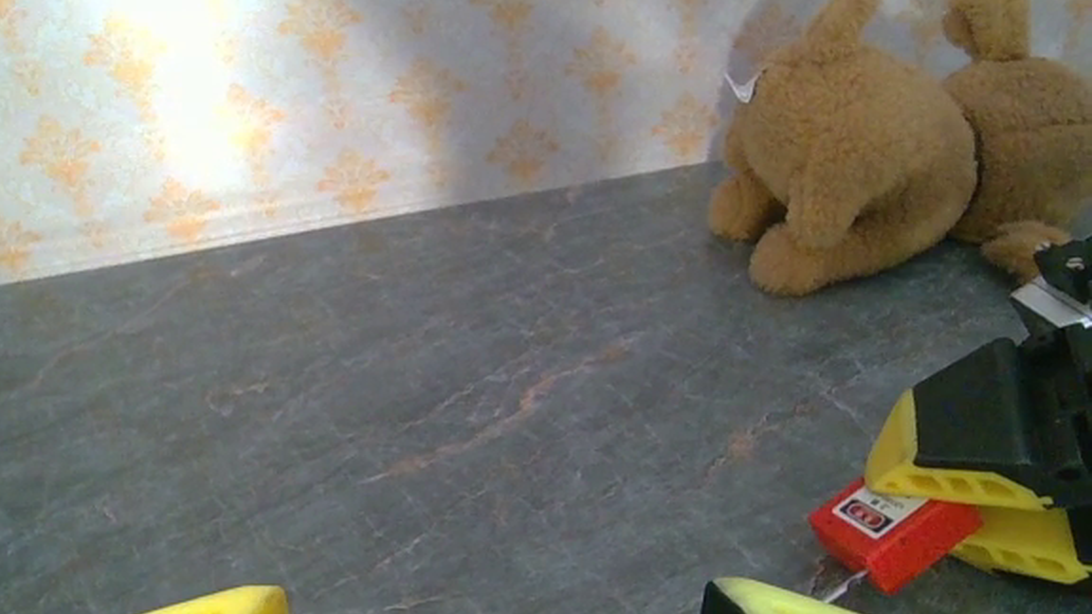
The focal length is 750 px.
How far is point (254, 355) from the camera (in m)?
0.48
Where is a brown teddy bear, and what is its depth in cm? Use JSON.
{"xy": [850, 146], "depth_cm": 40.3}
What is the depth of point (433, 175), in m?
0.62
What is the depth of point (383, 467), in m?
0.38
